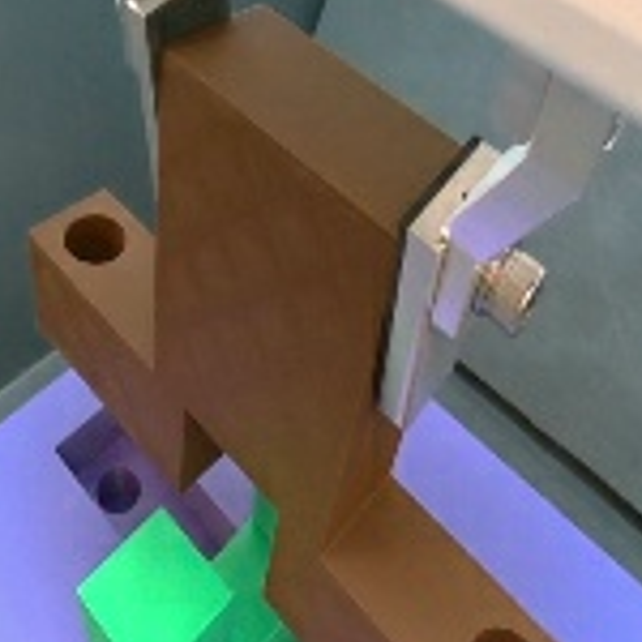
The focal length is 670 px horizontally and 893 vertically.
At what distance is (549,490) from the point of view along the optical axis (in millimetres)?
350

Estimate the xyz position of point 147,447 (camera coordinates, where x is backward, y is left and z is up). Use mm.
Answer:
(-192, 51, -28)

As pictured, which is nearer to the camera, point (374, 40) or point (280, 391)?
point (280, 391)

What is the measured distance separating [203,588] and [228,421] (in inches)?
1.53

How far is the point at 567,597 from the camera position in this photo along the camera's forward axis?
252mm

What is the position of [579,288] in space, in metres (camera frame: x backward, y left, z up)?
(-0.362, -0.133, 0.012)

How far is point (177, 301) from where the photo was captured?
0.16 metres

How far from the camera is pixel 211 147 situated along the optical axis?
13.1 centimetres

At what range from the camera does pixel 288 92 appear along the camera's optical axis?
0.13m

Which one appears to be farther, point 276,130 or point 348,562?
point 348,562

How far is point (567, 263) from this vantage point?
1.201 feet

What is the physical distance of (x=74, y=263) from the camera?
194mm

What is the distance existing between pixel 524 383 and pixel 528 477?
0.04 m

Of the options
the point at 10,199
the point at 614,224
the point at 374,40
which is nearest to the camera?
the point at 10,199

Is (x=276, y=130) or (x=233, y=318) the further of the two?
(x=233, y=318)

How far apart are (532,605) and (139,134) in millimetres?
269

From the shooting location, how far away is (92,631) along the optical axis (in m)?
0.17

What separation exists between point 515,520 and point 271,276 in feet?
0.57

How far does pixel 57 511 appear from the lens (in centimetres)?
24.1

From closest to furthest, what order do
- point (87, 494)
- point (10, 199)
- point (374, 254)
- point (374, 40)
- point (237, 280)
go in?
point (374, 254) → point (237, 280) → point (87, 494) → point (10, 199) → point (374, 40)

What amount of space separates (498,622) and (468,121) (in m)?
0.28

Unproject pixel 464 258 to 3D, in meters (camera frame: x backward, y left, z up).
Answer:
(-0.109, -0.022, 0.007)

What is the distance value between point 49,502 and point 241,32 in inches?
6.44
